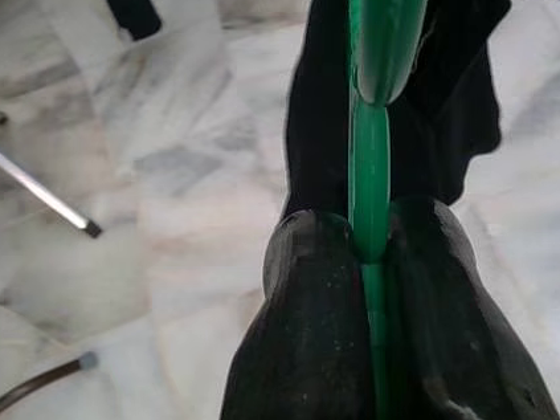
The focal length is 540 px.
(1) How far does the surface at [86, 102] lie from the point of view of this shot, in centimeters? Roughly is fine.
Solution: About 118 centimeters.
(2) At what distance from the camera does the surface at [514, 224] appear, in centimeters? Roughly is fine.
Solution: Approximately 85 centimeters.
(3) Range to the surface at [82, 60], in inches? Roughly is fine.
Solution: 49 inches, roughly.
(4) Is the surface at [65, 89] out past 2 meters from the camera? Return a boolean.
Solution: False
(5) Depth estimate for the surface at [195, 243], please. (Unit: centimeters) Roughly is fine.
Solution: Roughly 95 centimeters from the viewpoint.
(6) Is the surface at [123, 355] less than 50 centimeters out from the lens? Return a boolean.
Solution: False
